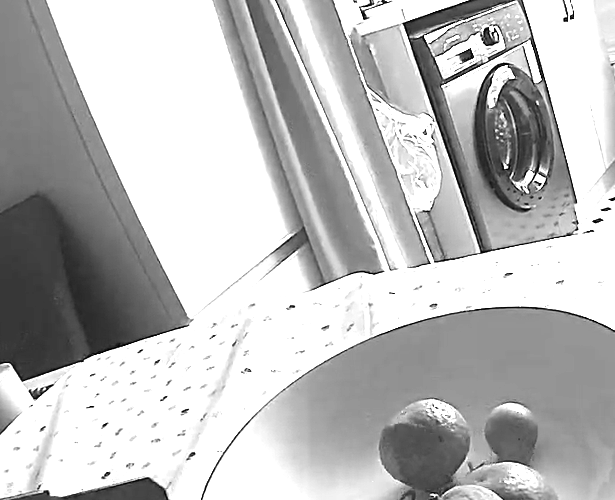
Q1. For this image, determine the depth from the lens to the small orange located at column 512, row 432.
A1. It's roughly 26.4cm from the lens.

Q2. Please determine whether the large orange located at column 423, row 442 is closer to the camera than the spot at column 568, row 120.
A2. Yes.

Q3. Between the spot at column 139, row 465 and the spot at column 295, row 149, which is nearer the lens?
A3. The nearer one is the spot at column 139, row 465.

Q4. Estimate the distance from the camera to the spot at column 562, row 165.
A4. Close to 206.4cm.

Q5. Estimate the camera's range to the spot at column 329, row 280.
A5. 133.0cm from the camera.

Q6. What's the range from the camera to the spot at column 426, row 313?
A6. That's 44.6cm.

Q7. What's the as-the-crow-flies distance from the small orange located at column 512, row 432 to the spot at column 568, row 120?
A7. 208.8cm

